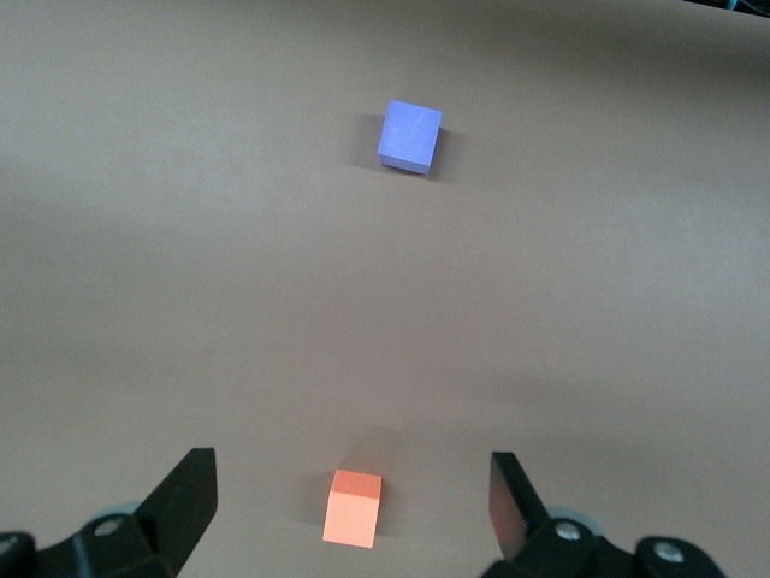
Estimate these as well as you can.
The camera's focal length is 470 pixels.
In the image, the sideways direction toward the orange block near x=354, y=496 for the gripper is left.
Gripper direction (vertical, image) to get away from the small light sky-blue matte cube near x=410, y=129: down.
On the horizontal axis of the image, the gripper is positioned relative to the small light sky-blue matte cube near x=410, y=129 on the left.
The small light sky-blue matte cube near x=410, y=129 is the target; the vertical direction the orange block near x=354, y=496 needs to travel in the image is up.
